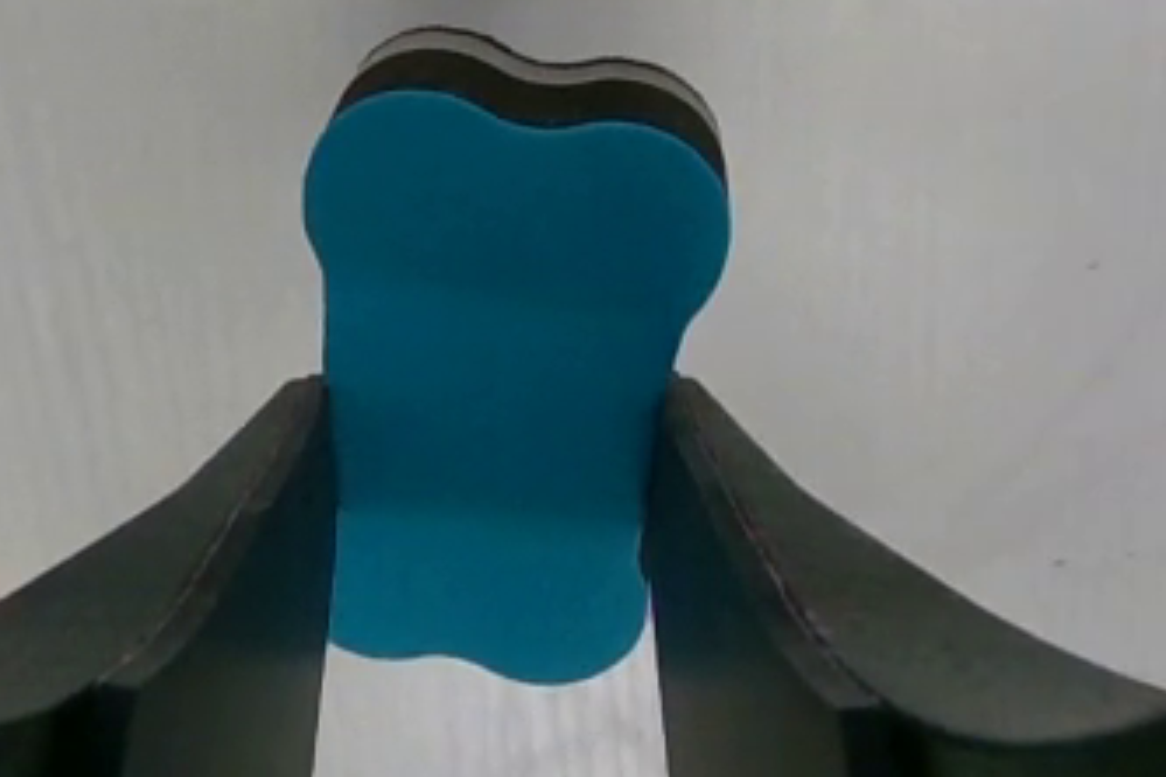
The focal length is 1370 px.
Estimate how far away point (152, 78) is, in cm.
21.6
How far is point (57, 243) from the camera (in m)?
0.229
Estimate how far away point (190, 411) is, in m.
0.242
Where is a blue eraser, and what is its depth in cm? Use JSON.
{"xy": [516, 215], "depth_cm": 13.6}
